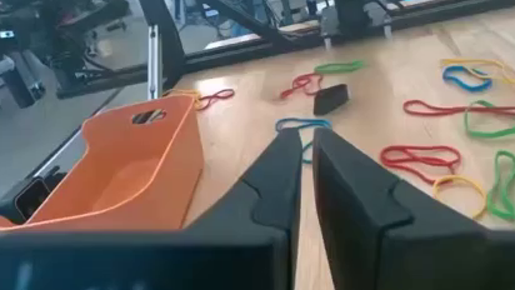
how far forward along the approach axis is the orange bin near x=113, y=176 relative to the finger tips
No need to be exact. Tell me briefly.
Approx. 0.31 metres.
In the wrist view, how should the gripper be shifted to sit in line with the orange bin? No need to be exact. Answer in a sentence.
You'd go 0.19 metres left and 0.21 metres down.
